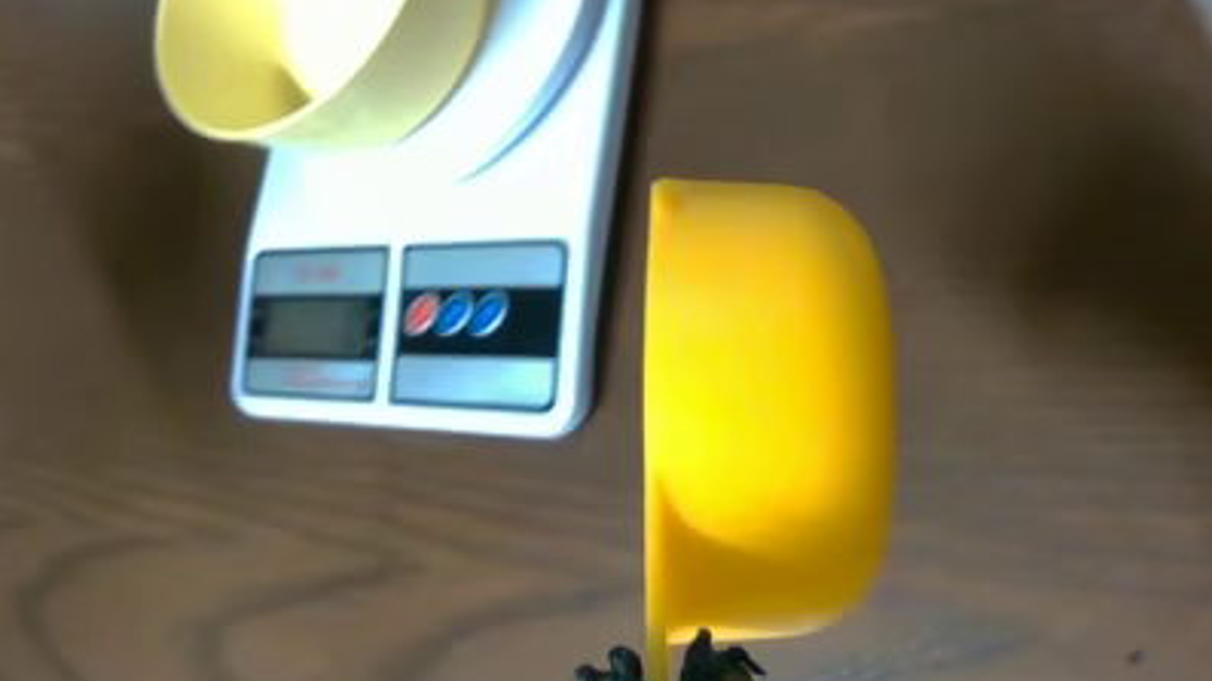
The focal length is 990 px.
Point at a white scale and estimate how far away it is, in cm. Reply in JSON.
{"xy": [425, 245], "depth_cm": 34.2}
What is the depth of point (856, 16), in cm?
31.2
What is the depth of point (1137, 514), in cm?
24.5
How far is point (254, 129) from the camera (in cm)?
32.6
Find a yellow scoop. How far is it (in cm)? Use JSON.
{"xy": [773, 367], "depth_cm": 9.9}
